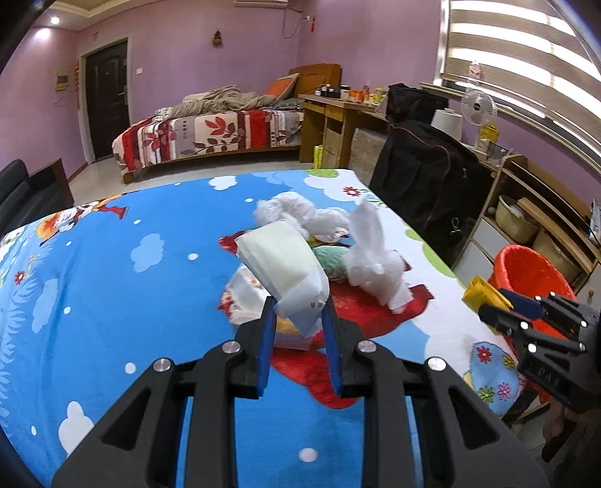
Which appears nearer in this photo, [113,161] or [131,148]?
[131,148]

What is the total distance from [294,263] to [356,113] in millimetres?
1501

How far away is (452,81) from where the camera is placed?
88.2 cm

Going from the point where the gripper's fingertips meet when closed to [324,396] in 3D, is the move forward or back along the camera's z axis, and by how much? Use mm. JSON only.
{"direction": "forward", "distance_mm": 29}

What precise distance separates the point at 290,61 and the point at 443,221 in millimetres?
3399

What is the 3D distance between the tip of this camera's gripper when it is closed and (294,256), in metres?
0.030

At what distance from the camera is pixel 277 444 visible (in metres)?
0.125

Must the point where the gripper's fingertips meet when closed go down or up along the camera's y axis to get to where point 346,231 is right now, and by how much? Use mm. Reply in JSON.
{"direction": "up", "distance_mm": 58}

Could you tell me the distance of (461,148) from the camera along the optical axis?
64.0 cm

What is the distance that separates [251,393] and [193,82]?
3.732 metres

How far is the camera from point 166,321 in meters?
0.201

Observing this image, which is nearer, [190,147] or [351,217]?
[351,217]

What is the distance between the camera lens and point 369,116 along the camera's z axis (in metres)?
1.292

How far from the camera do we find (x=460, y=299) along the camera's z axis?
245 mm

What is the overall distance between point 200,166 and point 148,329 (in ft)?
7.274

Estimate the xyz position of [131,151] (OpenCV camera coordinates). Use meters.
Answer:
(-1.564, -0.889, 1.592)

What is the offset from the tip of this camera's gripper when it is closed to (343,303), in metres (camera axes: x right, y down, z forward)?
(0.046, 0.026, 0.108)

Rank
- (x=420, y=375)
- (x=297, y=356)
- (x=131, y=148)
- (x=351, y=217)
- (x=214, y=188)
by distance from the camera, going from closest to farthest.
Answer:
(x=420, y=375) < (x=297, y=356) < (x=351, y=217) < (x=214, y=188) < (x=131, y=148)

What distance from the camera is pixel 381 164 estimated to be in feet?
3.164

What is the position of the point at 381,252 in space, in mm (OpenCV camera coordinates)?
(82, 6, 222)

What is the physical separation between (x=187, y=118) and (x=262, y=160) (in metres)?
0.880

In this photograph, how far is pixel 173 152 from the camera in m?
1.777

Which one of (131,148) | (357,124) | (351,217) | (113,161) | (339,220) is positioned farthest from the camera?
(113,161)

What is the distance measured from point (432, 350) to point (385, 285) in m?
0.089

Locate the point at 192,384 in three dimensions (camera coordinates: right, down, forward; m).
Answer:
(-0.036, 0.047, 0.062)

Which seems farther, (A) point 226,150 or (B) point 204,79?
(B) point 204,79

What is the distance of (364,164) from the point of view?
1296 millimetres
